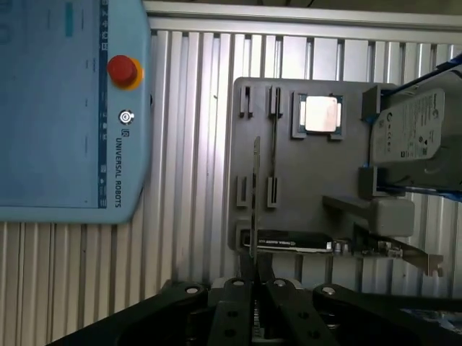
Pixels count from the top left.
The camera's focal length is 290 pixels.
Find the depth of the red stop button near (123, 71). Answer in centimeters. I'd estimate 30.1 cm.
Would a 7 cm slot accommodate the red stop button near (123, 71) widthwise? yes
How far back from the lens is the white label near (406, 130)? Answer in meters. 0.278 m.
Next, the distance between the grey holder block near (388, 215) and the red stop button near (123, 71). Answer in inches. I'd say 11.4 in.
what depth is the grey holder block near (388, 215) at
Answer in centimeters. I'd say 21.8 cm.
